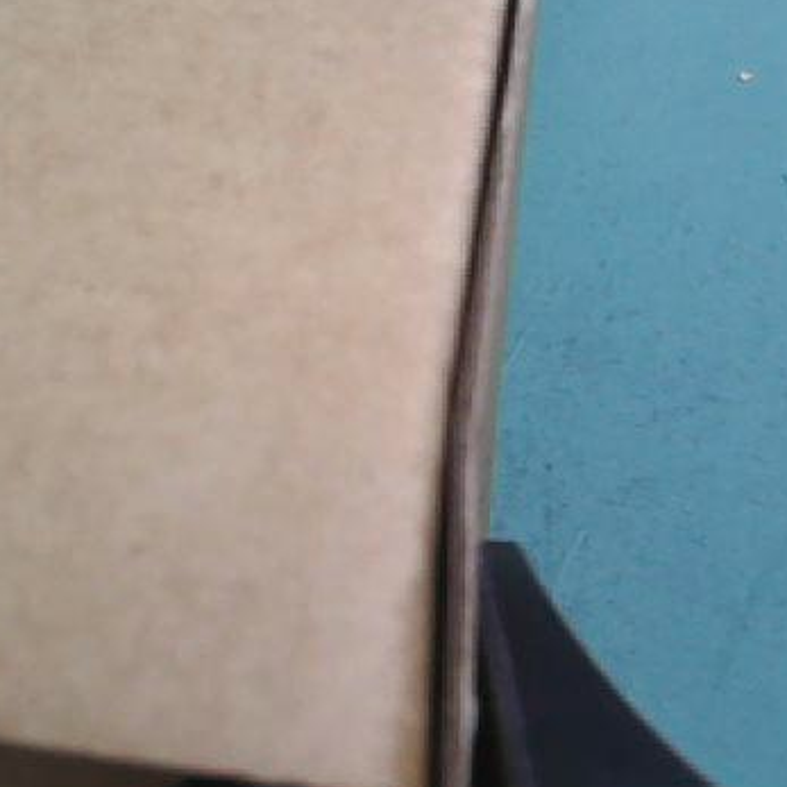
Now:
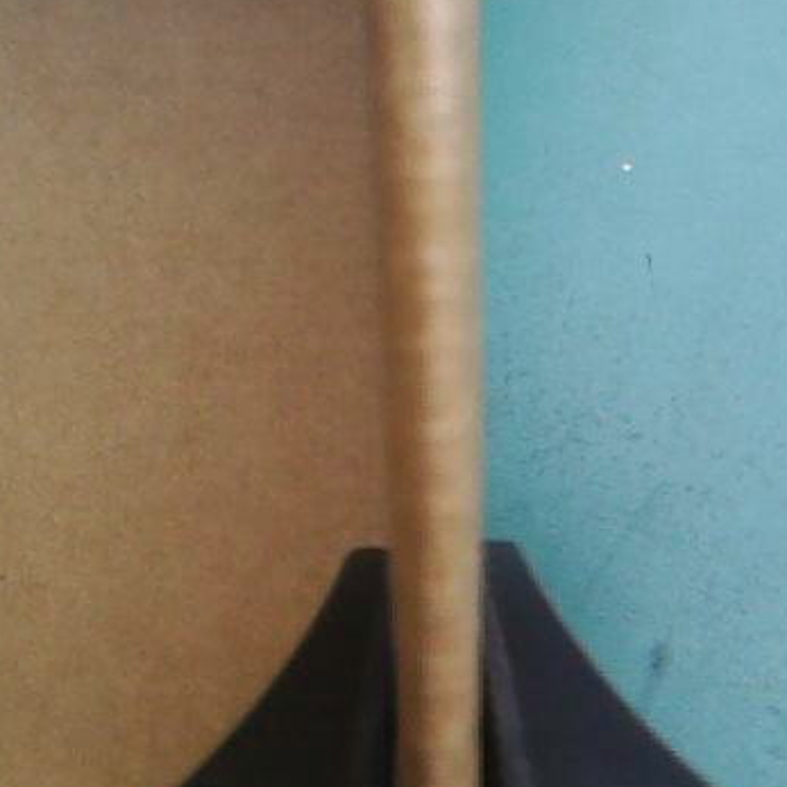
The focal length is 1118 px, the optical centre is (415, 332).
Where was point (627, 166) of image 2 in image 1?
[745, 75]
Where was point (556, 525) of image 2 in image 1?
[696, 510]
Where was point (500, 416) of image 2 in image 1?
[603, 365]
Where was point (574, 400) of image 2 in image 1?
[706, 347]
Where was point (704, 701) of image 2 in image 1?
out of view
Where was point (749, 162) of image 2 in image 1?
out of view
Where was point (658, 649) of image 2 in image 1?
out of view
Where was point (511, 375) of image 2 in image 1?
[615, 314]
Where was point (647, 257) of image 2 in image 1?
[783, 178]
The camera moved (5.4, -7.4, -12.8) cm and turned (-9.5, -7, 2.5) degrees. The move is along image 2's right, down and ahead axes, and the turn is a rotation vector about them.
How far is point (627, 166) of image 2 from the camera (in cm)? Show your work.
Match in image 1: (745, 75)
Lens distortion: small
Without the rotation = (745, 75) rotated by (9.5, 7, -2.5) degrees = (907, -167)
Parallax in y = -167 − 166 = -333 px
Pixels from centre = -167 − 332 = -499 px
Depth = (focal length × move down − pixels from centre × move ahead) ÷ parallax = (1118 × (-7.4) − (-499) × (-12.8)) ÷ (-333) = (-8273.2 − 6387.2) ÷ (-333) = -14660.4 ÷ (-333) = 44.0 cm
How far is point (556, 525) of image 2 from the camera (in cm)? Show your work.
Match in image 1: (696, 510)
Lens distortion: small
Without the rotation = (696, 510) rotated by (9.5, 7, -2.5) degrees = (846, 311)
Parallax in x = 846 − 556 = 290 px
Pixels from centre = 846 − 415 = 431 px
Depth = (focal length × move right − pixels from centre × move ahead) ÷ parallax = (1118 × 5.4 − 431 × (-12.8)) ÷ 290 = (6037.2 − (-5516.8)) ÷ 290 = 11554 ÷ 290 = 39.8 cm
